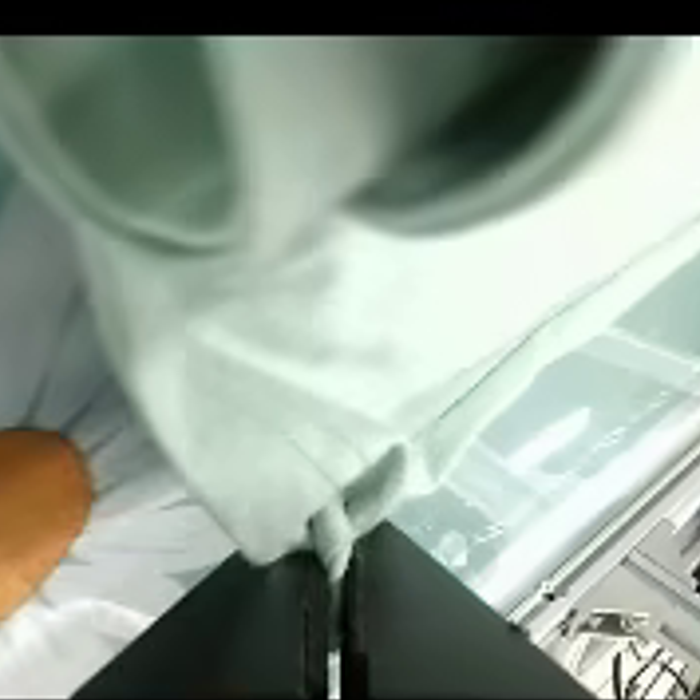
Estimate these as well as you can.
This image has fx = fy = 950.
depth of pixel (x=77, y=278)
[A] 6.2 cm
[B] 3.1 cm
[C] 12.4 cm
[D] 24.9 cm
C
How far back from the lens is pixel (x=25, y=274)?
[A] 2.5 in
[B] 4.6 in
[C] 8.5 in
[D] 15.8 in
B
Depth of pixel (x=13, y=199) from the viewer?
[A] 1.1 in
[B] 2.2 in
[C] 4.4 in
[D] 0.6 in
C
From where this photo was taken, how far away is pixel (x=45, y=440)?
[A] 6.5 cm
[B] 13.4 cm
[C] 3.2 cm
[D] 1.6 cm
B
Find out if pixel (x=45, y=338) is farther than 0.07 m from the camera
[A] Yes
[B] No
A
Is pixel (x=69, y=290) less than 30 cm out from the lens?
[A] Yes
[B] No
A
